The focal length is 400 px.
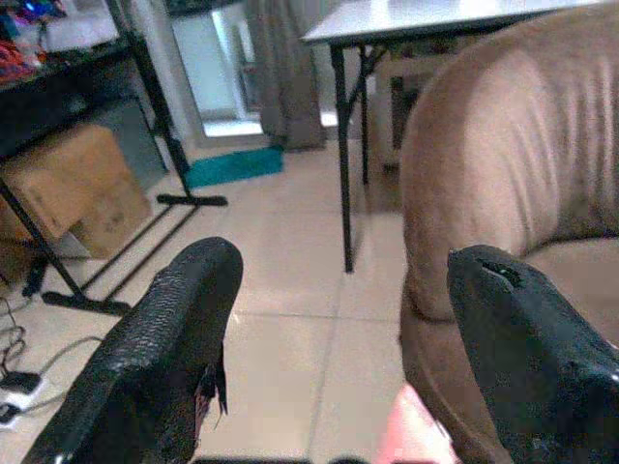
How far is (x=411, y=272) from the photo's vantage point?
0.60 metres

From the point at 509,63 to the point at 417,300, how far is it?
413 millimetres

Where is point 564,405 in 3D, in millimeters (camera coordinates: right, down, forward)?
(38, 27, 61)

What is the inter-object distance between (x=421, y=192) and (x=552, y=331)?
50.0 centimetres

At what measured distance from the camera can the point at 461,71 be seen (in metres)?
0.64

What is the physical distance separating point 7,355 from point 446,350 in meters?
1.30

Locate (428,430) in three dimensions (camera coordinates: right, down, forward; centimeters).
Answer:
(16.2, 28.4, 56.1)

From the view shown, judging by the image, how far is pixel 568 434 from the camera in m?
0.06

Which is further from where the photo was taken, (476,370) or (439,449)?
(439,449)

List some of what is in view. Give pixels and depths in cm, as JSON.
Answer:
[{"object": "pillow", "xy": [415, 437], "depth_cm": 55.9}]

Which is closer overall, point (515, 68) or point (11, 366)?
point (515, 68)

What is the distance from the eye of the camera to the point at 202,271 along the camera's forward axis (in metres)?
0.08

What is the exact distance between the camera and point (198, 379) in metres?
0.07

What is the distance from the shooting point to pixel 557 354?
6.2 cm

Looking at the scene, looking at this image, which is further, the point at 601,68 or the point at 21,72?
the point at 21,72

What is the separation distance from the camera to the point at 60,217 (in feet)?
4.32

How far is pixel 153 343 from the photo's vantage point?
2.43 inches

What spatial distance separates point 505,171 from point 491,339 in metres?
0.59
